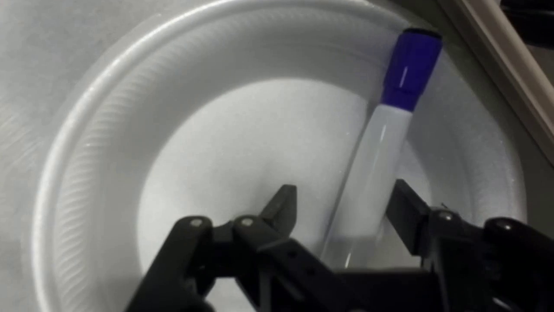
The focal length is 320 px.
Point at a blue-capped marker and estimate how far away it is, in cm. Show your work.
Location: (351, 238)
Opposite edges: (360, 141), (399, 156)
Span in the image = sqrt((399 - 360)**2 + (156 - 141)**2) = 42 px
True span ~ 2.0 cm
Depth = focal length * true span / span in the image = 320 * 2.0 / 42 = 15.2 cm
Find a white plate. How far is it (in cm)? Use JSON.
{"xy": [220, 111], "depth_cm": 15.5}
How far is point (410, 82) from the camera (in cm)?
14.1
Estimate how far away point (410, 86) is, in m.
0.141
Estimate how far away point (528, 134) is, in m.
0.180
